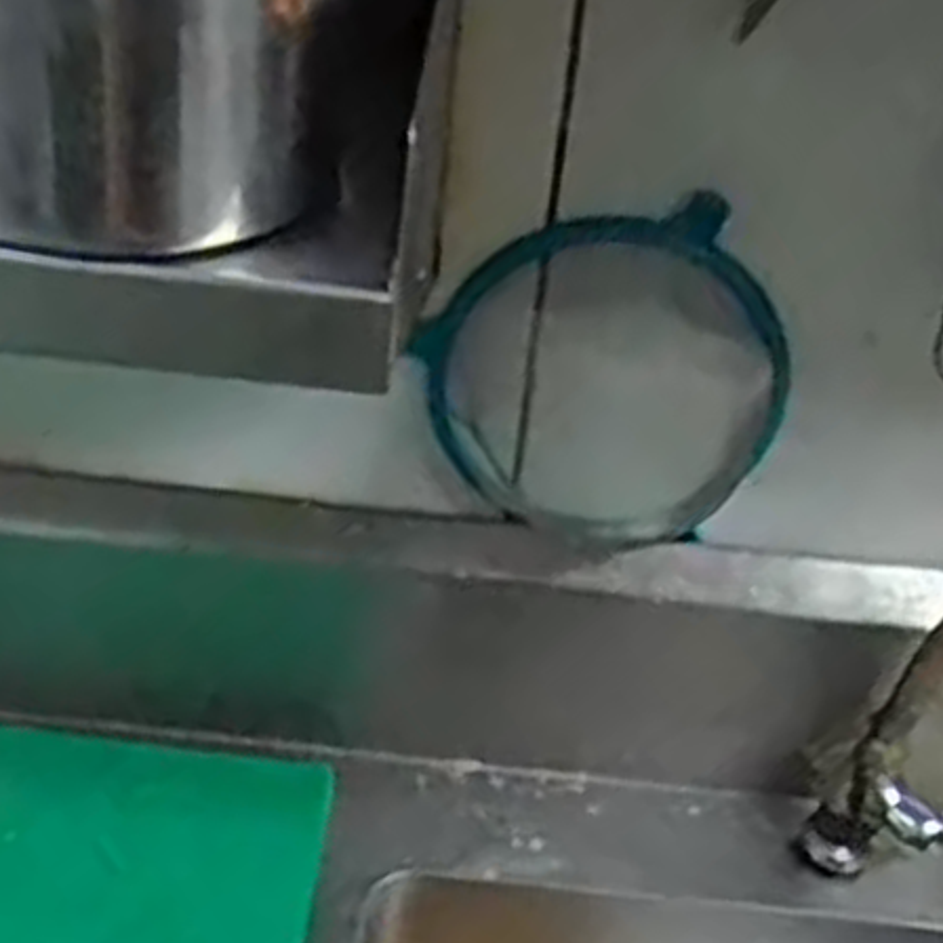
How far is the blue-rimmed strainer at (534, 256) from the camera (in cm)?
78.1
